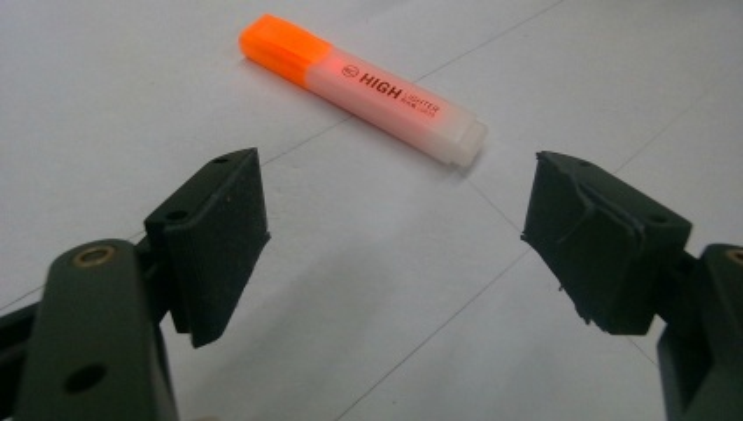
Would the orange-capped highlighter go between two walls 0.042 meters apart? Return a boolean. True
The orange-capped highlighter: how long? Around 0.121 meters
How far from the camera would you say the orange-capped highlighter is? Around 0.155 meters
